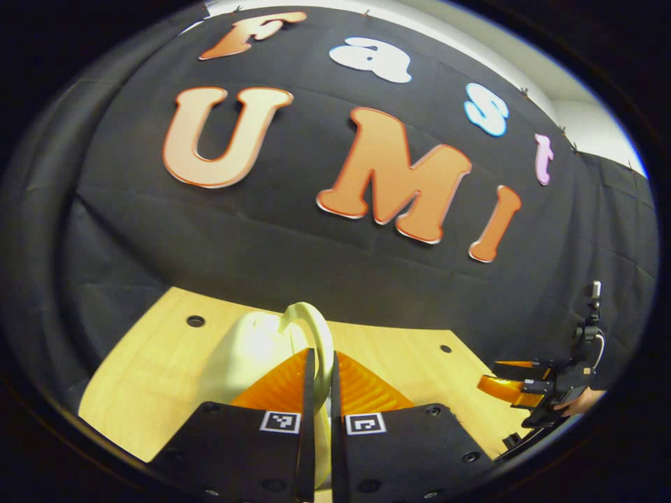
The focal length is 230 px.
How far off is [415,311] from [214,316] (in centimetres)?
68.1

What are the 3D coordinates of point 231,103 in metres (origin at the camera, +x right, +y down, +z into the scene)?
(-0.249, -0.421, 0.391)

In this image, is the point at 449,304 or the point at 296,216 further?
the point at 449,304

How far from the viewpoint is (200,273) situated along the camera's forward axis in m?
0.583

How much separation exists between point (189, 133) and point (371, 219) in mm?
556

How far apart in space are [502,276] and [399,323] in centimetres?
51.5

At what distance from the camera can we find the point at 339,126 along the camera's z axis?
1.532 feet

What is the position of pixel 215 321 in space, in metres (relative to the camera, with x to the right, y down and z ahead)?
(-0.351, 0.234, 0.560)

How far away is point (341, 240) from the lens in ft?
1.960

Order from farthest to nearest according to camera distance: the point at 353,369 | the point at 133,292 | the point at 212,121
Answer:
the point at 133,292
the point at 212,121
the point at 353,369

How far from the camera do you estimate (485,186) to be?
580 mm

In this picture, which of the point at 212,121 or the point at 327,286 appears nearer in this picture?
the point at 212,121

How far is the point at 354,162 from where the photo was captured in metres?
0.506

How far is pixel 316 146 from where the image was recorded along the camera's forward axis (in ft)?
1.584

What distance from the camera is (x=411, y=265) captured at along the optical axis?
66.4 cm

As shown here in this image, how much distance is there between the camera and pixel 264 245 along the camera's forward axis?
57.0 cm

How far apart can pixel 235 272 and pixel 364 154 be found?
505 millimetres
